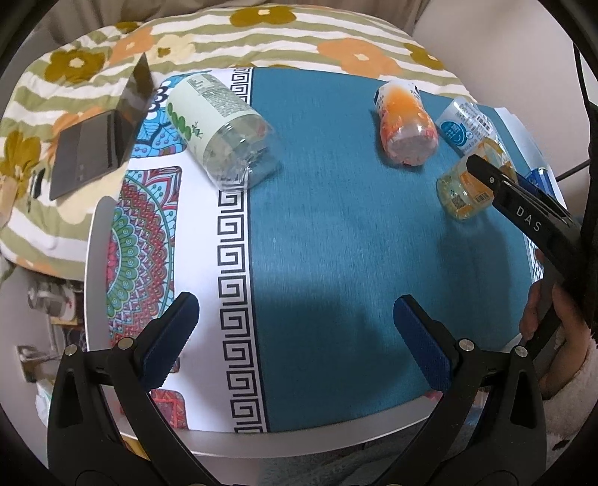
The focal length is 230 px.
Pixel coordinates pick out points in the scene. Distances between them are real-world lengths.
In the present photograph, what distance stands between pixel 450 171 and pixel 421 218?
0.062 m

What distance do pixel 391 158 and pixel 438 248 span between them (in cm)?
10.1

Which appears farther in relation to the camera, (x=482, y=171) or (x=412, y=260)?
(x=412, y=260)

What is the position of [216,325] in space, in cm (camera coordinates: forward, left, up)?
(15.6, 6.1, -7.2)

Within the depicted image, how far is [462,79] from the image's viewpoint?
28.66 inches

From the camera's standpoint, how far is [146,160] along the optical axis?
0.189m

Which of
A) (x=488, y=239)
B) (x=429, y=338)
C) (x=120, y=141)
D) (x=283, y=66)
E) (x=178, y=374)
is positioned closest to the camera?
(x=429, y=338)

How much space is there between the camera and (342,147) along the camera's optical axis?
22.1 centimetres

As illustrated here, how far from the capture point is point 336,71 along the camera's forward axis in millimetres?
543

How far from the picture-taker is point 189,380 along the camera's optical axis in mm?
136

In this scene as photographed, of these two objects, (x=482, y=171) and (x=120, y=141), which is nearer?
(x=482, y=171)

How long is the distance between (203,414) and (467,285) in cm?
27.5

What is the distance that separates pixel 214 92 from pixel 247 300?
0.165 meters

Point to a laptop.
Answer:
(101, 131)

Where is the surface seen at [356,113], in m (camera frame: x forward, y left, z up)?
(0.242, -0.070, 0.138)

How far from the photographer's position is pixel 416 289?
0.182 m

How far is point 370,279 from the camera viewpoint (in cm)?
18.1

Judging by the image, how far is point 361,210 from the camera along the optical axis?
200mm

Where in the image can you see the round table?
(299, 441)
